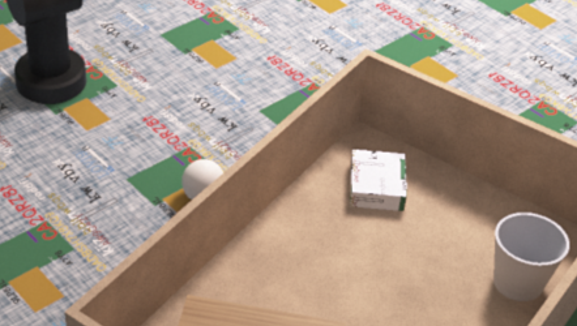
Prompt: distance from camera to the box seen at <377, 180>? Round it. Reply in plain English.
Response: From the lens, the box seen at <377, 180> is about 1.5 metres away.

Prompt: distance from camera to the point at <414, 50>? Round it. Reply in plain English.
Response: From the lens, the point at <414, 50> is about 1.7 metres away.

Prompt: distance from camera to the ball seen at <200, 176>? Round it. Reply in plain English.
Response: From the lens, the ball seen at <200, 176> is about 1.4 metres away.

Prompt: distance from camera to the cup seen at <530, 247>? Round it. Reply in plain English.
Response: From the lens, the cup seen at <530, 247> is about 1.4 metres away.

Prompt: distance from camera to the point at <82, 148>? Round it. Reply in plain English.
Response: From the lens, the point at <82, 148> is about 1.5 metres away.

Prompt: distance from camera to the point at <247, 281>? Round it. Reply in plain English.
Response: From the lens, the point at <247, 281> is about 1.3 metres away.

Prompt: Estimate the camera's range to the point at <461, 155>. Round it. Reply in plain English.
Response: The picture puts the point at <461, 155> at a depth of 1.5 metres.

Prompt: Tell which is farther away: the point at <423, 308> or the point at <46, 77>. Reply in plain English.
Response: Comparing the point at <46, 77> and the point at <423, 308>, the more distant object is the point at <46, 77>.

